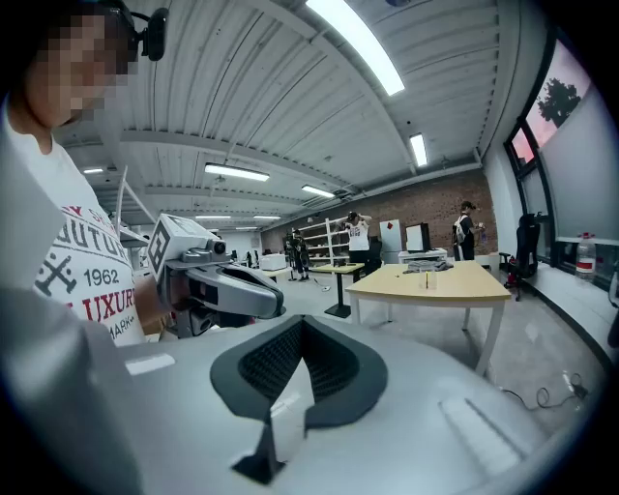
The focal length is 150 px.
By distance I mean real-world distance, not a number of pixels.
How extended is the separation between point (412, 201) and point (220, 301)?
499.9 centimetres

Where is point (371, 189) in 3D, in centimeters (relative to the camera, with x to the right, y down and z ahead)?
(217.4, -192.2, 449.2)

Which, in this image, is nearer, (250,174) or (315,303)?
(250,174)

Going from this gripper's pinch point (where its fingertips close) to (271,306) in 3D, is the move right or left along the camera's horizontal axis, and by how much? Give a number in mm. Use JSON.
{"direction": "left", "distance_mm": 29}

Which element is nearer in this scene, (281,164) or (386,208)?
(281,164)

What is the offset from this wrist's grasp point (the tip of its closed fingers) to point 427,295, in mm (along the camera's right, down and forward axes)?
(682, 222, 552)

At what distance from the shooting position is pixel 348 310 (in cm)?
220.1

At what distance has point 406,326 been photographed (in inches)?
58.17

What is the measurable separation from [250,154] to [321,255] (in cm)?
442.2

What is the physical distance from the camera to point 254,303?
0.136 meters

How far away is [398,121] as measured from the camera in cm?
172.5

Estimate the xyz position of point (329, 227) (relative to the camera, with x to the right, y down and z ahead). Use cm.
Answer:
(81.6, -68.0, 529.6)

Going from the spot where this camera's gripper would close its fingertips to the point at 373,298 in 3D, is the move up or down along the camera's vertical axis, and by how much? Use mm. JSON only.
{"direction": "down", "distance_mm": 298}

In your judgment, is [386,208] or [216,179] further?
[386,208]

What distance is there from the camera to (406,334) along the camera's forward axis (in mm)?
1321

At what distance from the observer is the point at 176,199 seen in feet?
11.492

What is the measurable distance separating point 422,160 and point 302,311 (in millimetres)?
3838

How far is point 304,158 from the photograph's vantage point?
2.814 meters

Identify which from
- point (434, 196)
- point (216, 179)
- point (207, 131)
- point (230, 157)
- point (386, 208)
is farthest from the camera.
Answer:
point (386, 208)

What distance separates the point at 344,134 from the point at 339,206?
357.9 centimetres

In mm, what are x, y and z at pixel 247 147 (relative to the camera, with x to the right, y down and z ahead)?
(-1056, -1745, 2189)

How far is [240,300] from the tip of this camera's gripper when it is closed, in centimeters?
6.7

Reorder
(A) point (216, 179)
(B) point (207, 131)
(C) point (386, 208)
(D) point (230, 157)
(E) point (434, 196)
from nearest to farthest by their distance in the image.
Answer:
(B) point (207, 131)
(D) point (230, 157)
(A) point (216, 179)
(E) point (434, 196)
(C) point (386, 208)

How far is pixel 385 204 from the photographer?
14.215 feet

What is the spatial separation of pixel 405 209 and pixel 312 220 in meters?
3.369

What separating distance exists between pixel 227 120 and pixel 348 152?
2.310 metres

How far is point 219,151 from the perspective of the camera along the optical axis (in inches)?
74.52
